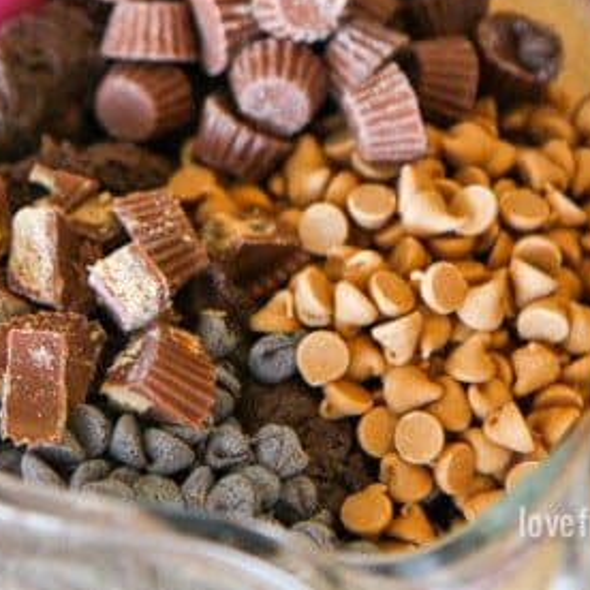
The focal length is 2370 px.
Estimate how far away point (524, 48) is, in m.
0.562
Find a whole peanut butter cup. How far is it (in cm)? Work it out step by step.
Position in the image: (144, 101)
Endpoints: (92, 107), (193, 95)
Size in pixels = sqrt((193 - 92)**2 + (107 - 95)**2) = 102 px
Actual size ~ 2.3 cm
Depth = focal length * actual size / size in pixels = 2370 * 2.3 / 102 = 53.4 cm
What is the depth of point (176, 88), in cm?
55.2
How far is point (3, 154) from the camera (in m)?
0.548
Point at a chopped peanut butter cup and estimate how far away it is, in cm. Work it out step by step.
Position in the image: (163, 377)
Endpoints: (112, 364), (212, 390)
Size in pixels = sqrt((212 - 112)**2 + (390 - 364)**2) = 103 px
Actual size ~ 2.1 cm
Depth = focal length * actual size / size in pixels = 2370 * 2.1 / 103 = 48.3 cm
